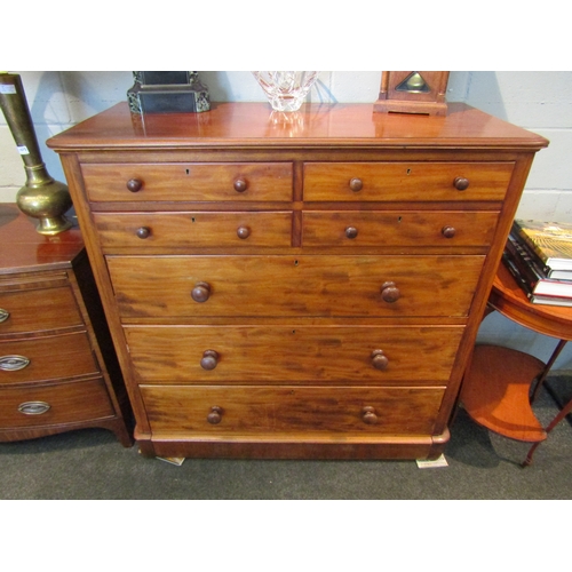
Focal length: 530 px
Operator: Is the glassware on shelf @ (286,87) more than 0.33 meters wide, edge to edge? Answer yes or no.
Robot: no
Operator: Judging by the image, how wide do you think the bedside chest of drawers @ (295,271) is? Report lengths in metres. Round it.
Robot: approx. 1.1 meters
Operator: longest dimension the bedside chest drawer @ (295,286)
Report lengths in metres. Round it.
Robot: approx. 1.0 meters
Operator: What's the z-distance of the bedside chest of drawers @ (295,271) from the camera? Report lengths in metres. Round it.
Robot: approx. 1.4 meters
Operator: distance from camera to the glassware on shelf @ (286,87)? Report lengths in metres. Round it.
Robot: approx. 1.5 meters
